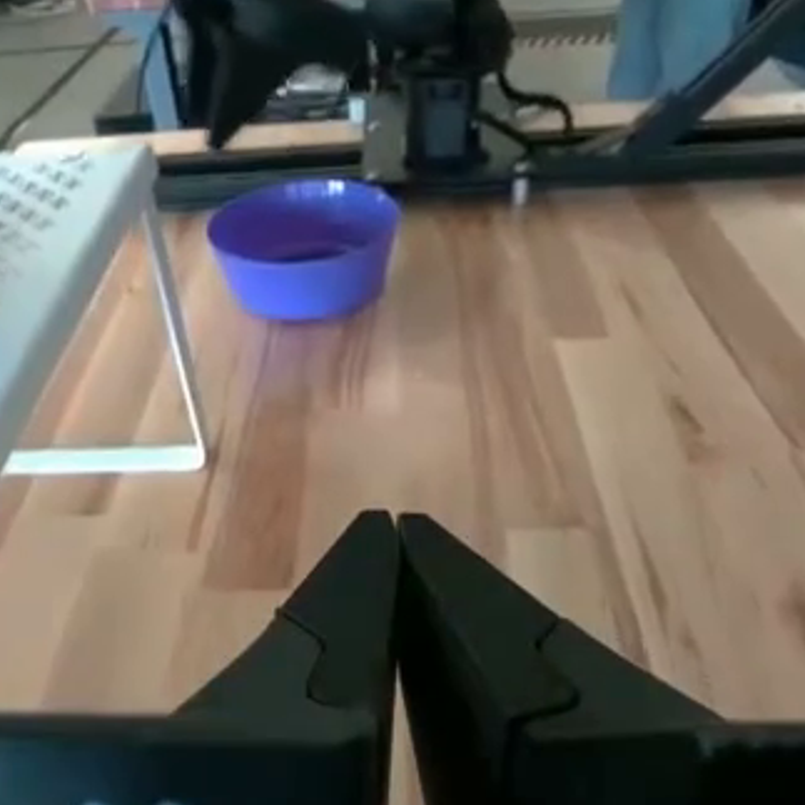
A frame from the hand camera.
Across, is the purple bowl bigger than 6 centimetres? Yes.
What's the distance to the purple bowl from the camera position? The range from the camera to the purple bowl is 54.3 centimetres.
